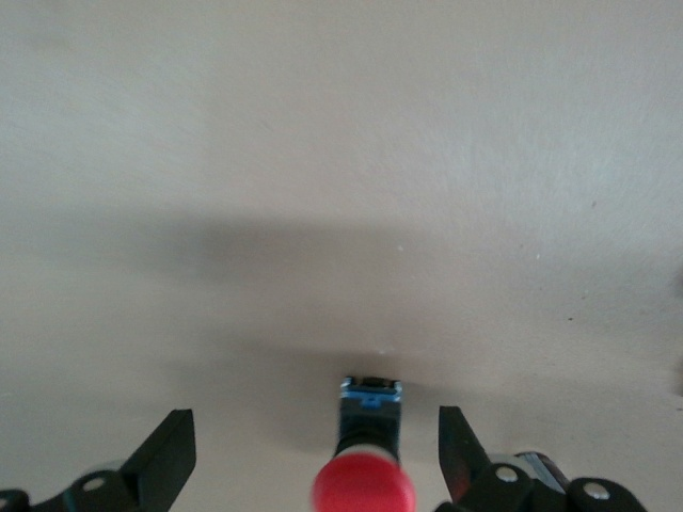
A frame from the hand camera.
What's the spacing between the jaw tips and the red button at (363, 485)? Measure in cm. Leave out the unit. 3.0
